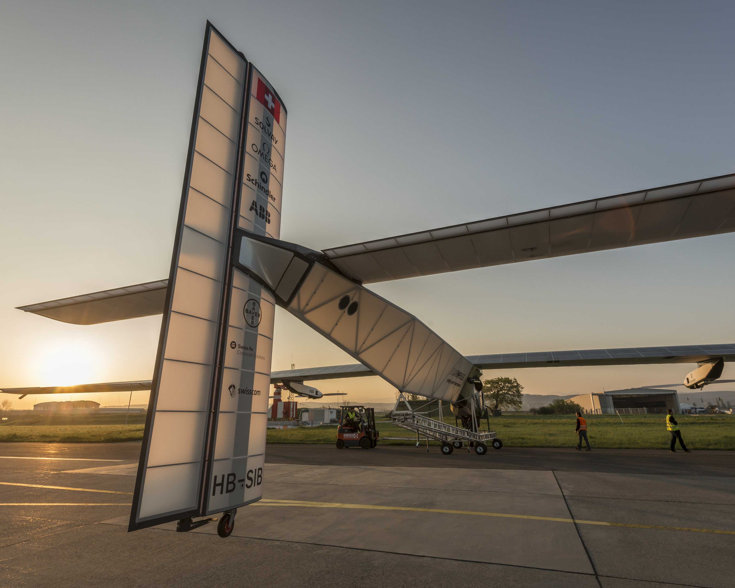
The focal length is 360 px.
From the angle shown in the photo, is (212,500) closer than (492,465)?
Yes

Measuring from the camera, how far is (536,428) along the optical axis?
113 ft

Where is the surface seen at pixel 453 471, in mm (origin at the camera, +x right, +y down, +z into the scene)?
(2797, 5794, 11893)

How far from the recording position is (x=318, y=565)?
15.3 ft

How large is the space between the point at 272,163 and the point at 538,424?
46.0 meters

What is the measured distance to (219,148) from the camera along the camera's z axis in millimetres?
5434

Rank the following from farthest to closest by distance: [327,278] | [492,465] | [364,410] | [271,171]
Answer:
[364,410] > [492,465] > [327,278] > [271,171]

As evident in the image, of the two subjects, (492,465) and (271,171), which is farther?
(492,465)

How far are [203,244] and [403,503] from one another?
6.51 m

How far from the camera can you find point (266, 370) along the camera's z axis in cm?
610

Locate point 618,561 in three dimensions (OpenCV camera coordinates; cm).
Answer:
(318, 340, 462)

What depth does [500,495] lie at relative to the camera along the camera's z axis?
8.15 metres

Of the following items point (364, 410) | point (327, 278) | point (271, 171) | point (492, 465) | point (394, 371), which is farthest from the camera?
point (364, 410)

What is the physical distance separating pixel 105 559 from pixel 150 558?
603 millimetres

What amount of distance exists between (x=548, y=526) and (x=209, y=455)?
5458 millimetres

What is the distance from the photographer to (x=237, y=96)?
5.92 meters

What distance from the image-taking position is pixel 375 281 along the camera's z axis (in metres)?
11.2

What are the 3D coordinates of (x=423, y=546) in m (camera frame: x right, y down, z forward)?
(0.80, 3.65, 5.25)

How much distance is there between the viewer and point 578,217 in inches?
325

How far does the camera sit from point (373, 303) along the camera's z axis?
12.4 m

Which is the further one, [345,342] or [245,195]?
[345,342]

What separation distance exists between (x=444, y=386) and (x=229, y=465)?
49.0 feet

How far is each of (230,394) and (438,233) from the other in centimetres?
600
